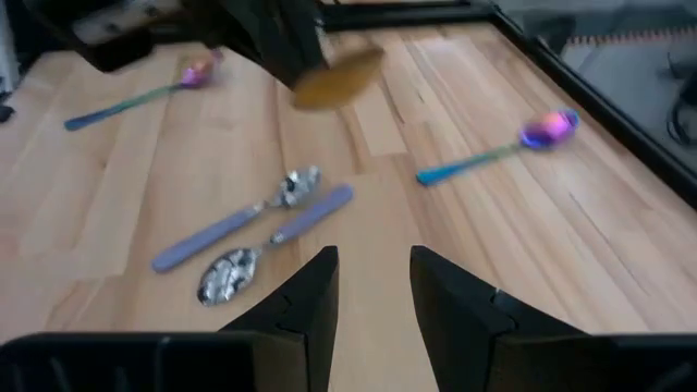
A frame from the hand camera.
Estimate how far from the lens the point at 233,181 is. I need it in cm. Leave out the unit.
36.0
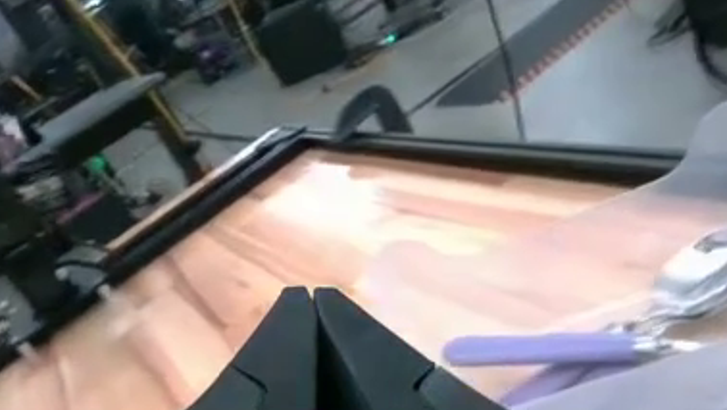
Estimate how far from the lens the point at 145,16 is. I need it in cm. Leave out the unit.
506.1
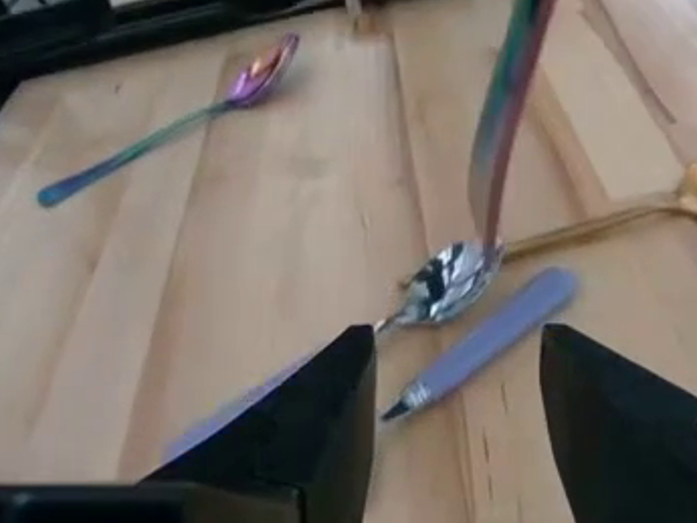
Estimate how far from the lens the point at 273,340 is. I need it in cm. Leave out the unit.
31.0
